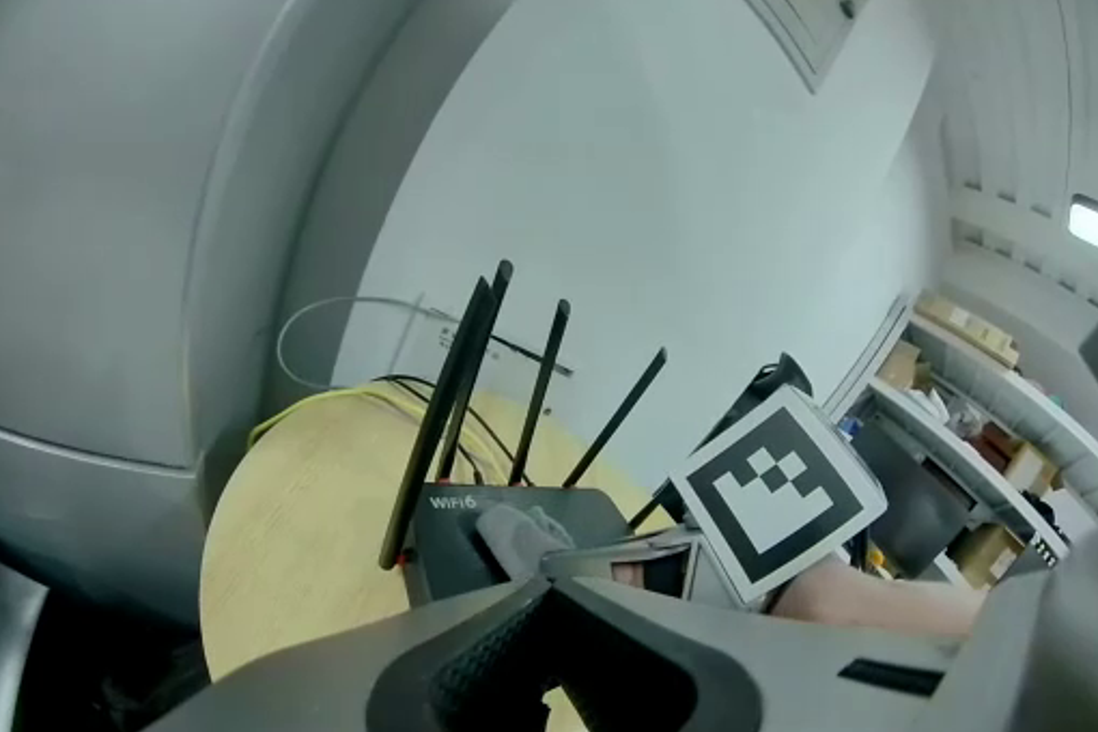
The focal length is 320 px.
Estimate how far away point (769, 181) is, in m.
0.515
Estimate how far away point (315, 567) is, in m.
0.186
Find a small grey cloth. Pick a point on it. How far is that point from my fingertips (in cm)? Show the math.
Where the fingertips would meet: pixel (576, 558), depth ≈ 11.0 cm
Small grey cloth: pixel (519, 539), depth ≈ 22.9 cm
Forward = object depth − fingertip depth = 22.9 − 11.0 = 11.9 cm
Right of the fingertips ≈ -3.3 cm
Down from the fingertips ≈ 4.2 cm
Straight-line distance = √(forward² + right² + down²) = √(11.9² + (-3.3)² + 4.2²) = 13.0 cm
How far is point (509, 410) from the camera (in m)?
0.551
